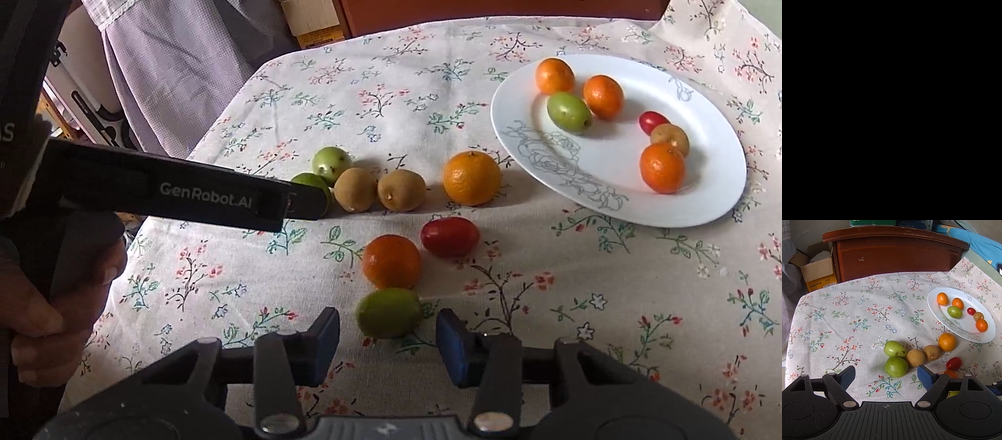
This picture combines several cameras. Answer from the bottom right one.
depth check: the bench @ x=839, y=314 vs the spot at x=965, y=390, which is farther The bench @ x=839, y=314
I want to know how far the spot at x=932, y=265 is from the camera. ~394 mm
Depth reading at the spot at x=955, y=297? ~333 mm
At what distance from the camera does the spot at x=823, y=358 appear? ~184 mm
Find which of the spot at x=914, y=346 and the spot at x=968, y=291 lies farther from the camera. The spot at x=968, y=291
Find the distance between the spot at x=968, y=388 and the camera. ~76 mm
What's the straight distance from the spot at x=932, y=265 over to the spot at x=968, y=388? ~429 mm
